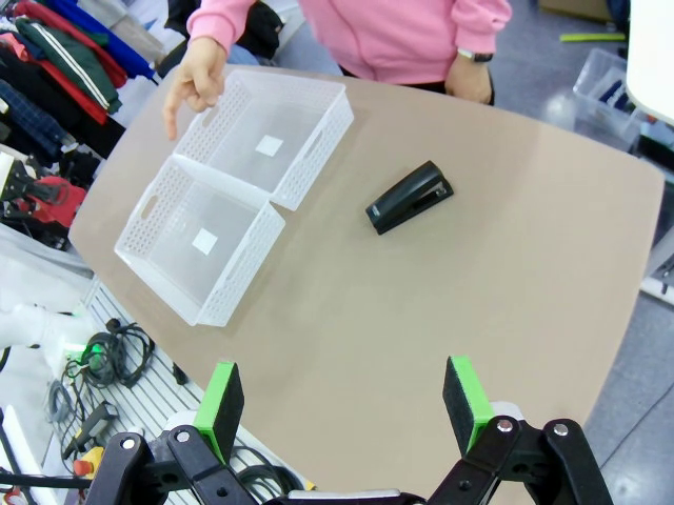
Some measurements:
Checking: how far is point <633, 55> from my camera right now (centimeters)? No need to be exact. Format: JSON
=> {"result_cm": 45}
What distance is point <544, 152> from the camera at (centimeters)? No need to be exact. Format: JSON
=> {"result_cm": 47}
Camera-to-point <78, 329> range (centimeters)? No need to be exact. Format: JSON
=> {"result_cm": 85}
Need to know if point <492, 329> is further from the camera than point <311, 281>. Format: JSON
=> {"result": false}
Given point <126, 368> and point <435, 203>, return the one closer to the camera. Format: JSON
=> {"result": "point <435, 203>"}
